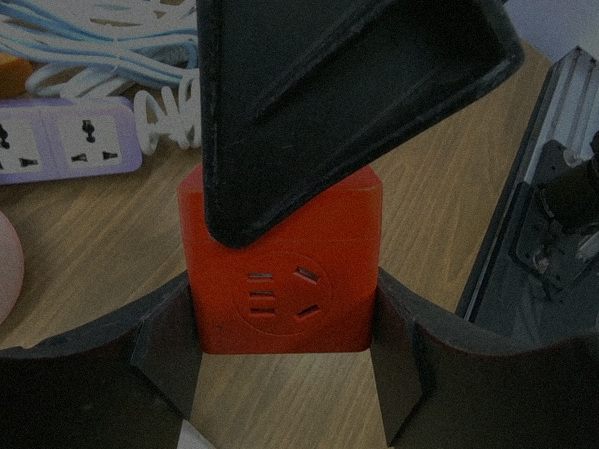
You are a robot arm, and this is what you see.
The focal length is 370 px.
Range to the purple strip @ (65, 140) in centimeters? 24.5 cm
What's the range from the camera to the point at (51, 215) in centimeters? 26.2 cm
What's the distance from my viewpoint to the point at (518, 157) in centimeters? 44.3 cm
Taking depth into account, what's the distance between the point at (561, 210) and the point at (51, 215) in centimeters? 47.6 cm
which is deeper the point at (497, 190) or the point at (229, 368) The point at (497, 190)
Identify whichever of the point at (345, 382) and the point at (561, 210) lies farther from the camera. The point at (561, 210)
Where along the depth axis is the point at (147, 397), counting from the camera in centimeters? 8.6 cm
